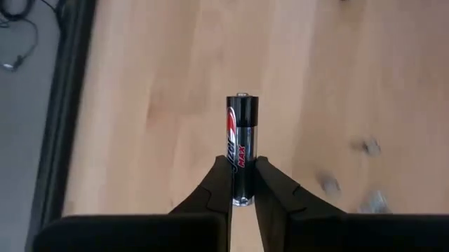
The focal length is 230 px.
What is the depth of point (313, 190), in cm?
23.7
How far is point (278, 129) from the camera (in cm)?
24.9
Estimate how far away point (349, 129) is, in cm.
23.0
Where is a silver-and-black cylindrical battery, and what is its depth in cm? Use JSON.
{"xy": [242, 103], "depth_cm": 8.6}
